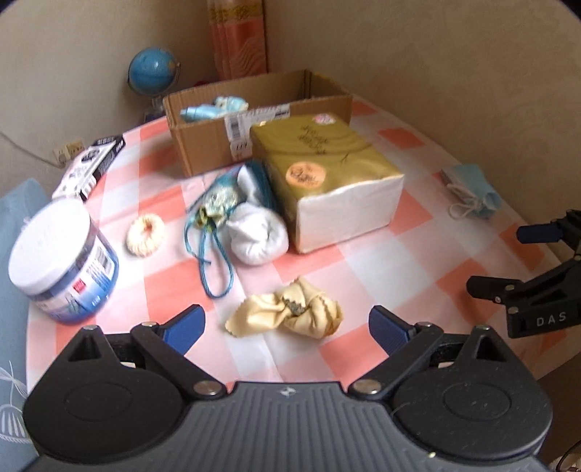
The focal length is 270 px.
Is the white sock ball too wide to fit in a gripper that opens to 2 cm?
yes

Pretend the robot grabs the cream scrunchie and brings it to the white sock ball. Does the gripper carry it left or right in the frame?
right

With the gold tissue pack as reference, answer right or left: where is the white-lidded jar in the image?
left

